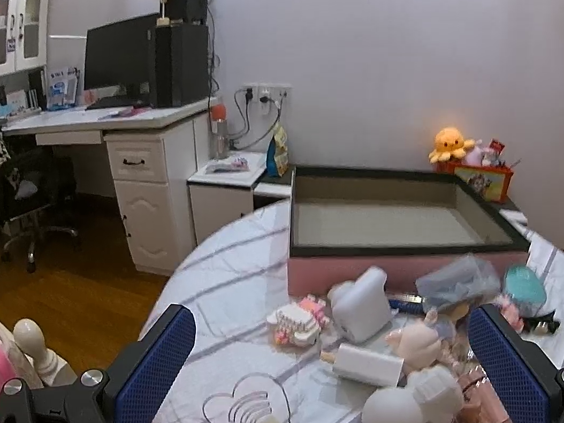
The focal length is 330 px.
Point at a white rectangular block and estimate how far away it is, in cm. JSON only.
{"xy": [369, 365], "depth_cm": 22.3}
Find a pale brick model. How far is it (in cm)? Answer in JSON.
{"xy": [297, 323], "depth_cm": 26.6}
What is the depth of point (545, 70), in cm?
128.3
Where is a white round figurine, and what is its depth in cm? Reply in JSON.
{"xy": [406, 406], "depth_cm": 18.4}
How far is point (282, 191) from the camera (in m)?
1.341
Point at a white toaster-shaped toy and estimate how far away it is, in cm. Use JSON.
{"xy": [361, 304], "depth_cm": 27.2}
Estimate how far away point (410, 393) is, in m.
0.193
